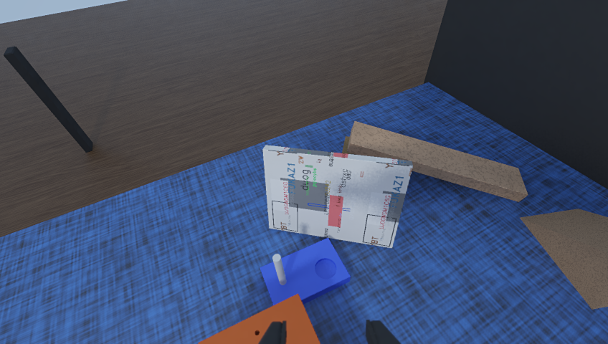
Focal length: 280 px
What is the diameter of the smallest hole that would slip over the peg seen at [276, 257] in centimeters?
0.8
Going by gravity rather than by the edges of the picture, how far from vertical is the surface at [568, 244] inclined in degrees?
0
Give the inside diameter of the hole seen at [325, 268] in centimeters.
2.6
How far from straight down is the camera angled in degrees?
43
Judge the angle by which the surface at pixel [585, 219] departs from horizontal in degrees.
37
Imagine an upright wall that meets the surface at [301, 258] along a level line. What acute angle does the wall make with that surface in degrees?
90
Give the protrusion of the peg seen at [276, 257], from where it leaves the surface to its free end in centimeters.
6.2
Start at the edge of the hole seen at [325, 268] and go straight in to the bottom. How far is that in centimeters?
0.5
